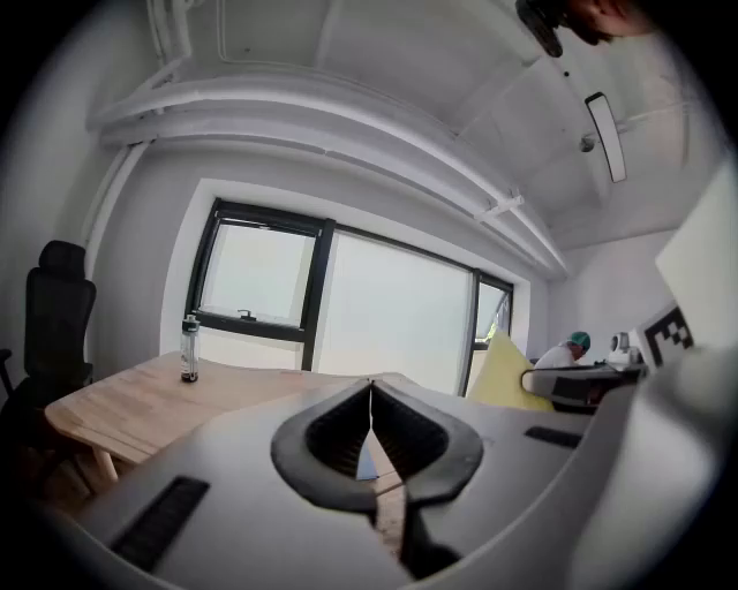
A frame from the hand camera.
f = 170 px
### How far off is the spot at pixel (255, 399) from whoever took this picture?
Roughly 51.9 cm from the viewpoint.

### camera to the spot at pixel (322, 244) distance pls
I'd say 124.7 cm.

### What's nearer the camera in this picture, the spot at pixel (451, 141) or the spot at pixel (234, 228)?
It's the spot at pixel (451, 141).

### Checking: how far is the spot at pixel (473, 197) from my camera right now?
About 105.8 cm.

